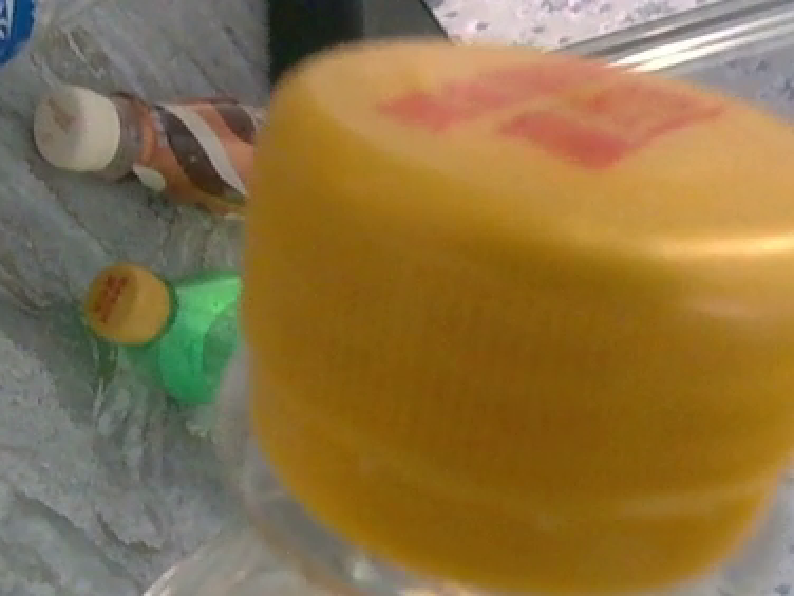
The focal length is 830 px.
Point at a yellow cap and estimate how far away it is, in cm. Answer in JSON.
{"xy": [127, 305], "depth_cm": 31.6}
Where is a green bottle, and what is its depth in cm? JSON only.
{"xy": [174, 330], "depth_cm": 33.8}
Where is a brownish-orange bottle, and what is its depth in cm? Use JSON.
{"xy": [188, 146], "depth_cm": 36.4}
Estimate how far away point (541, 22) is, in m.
0.767
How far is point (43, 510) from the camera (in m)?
0.309
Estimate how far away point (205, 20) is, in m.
0.471
